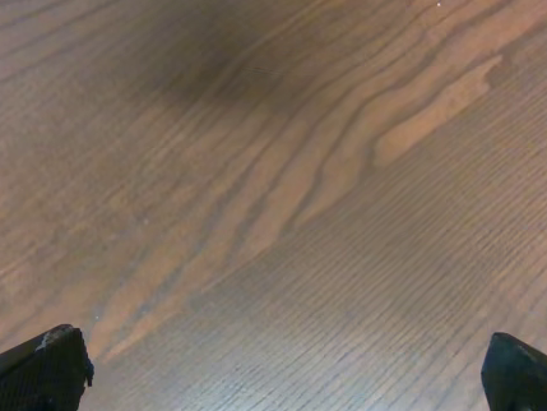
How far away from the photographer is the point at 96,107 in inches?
11.25

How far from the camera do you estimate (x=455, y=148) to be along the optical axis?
0.287m

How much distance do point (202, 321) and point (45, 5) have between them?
0.804 ft

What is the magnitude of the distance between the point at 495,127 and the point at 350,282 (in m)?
0.151

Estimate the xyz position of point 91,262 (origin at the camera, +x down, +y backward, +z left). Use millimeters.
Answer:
(38, -275, 121)

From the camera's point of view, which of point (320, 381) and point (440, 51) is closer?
point (320, 381)

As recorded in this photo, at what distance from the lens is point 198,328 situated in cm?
27.1

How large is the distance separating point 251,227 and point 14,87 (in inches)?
7.48

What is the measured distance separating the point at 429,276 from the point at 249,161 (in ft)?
0.475

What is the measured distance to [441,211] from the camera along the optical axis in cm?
28.2

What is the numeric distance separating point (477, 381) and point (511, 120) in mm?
181

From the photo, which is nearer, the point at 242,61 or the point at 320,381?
the point at 320,381

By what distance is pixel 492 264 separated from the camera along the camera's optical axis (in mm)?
279

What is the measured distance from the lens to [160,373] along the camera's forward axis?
26.8cm

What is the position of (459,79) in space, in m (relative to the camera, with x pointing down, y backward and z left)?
(-0.089, -0.293, -0.133)

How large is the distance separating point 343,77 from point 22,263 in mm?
252

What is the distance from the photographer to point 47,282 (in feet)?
0.895

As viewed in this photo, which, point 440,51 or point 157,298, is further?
point 440,51

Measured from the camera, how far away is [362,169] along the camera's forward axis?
28.5cm

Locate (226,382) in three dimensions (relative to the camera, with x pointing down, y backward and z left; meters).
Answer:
(0.115, -0.268, 0.031)

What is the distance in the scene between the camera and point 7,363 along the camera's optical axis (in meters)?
0.074
